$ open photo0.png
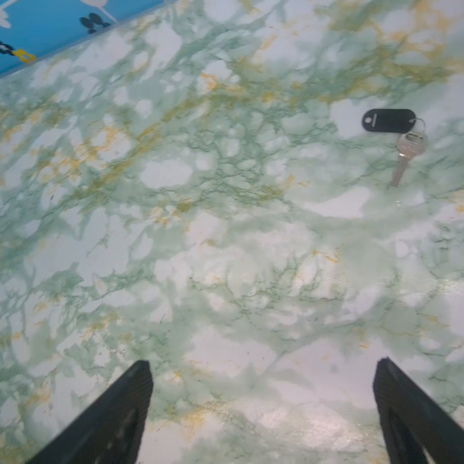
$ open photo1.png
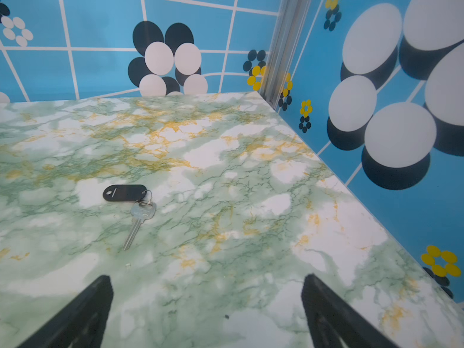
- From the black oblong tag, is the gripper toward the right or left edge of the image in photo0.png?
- Left.
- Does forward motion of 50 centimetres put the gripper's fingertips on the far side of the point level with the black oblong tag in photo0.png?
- Yes.
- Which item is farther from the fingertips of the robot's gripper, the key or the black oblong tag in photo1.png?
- The black oblong tag.
